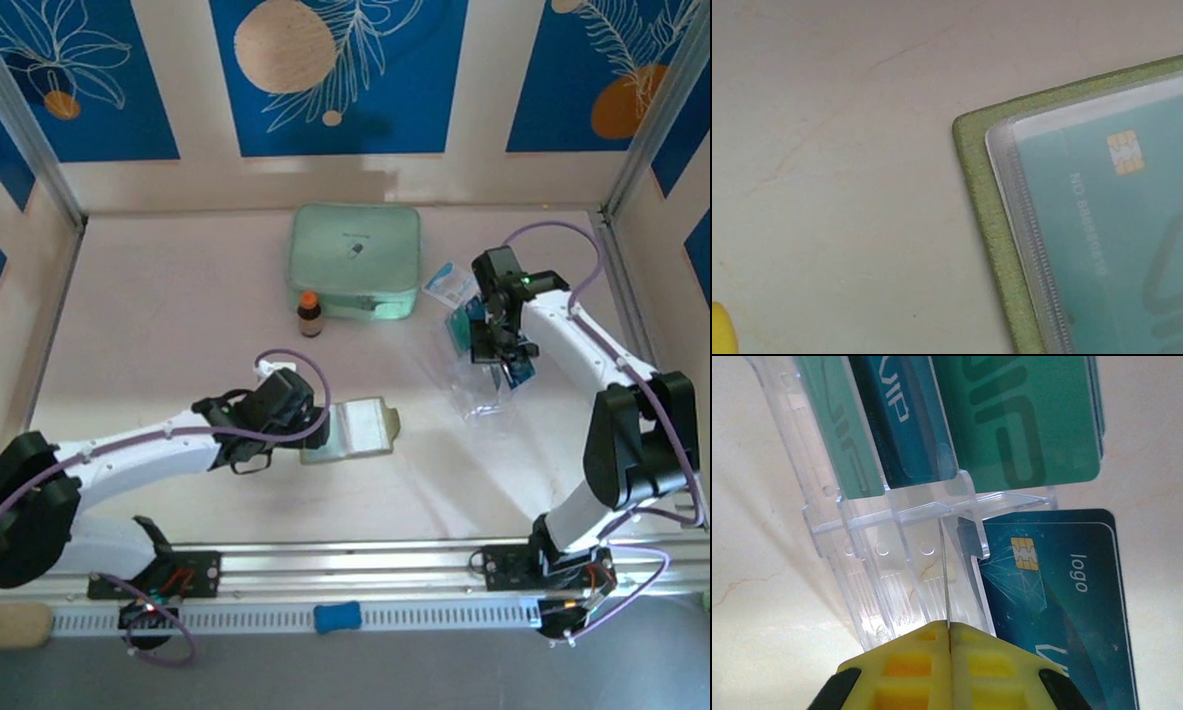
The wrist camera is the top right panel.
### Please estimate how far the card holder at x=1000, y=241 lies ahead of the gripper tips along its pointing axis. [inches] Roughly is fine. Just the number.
2

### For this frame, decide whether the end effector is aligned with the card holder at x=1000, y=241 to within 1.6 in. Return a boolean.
True

